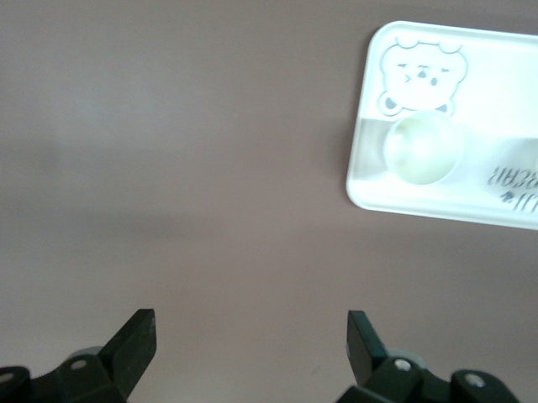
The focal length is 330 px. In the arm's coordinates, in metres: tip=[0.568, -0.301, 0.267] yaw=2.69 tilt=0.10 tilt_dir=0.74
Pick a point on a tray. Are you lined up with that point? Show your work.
Tray: at (504, 84)
Where the gripper would land: (271, 215)
Offset right in the image ≈ 0.281 m
Offset up in the image ≈ 0.156 m
Image right, in the arm's axes = (cos(yaw), sin(yaw)) = (cos(2.69), sin(2.69)) = (-0.900, 0.436)
Image up, in the arm's axes = (-sin(yaw), cos(yaw)) = (-0.436, -0.900)
Move = offset right × image right + offset up × image up = 0.281 × (-0.900, 0.436) + 0.156 × (-0.436, -0.900) = (-0.321, -0.018) m
Target = tip + move = (0.568, -0.301) + (-0.321, -0.018) = (0.247, -0.319) m
Length of the move = √((-0.321)² + (-0.018)²) = 0.322 m
Lined up (within 0.02 m)? 0.322 ≥ 0.02, so no
